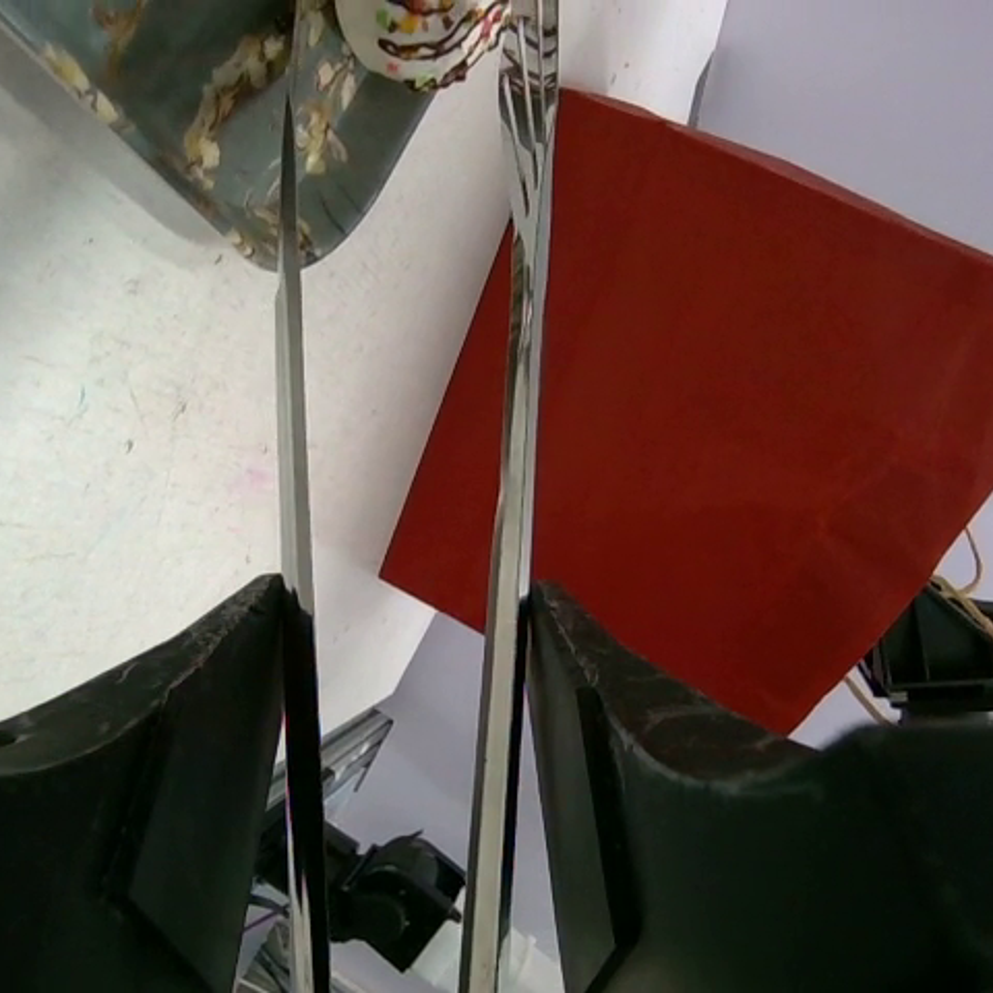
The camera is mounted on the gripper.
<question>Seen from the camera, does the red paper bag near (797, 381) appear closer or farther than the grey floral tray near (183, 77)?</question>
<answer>farther</answer>
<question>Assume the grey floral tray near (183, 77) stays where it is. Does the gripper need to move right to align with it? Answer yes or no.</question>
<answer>no</answer>
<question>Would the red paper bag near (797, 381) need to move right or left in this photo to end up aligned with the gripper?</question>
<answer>left</answer>
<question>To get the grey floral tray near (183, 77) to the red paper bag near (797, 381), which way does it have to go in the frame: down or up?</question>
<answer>down</answer>
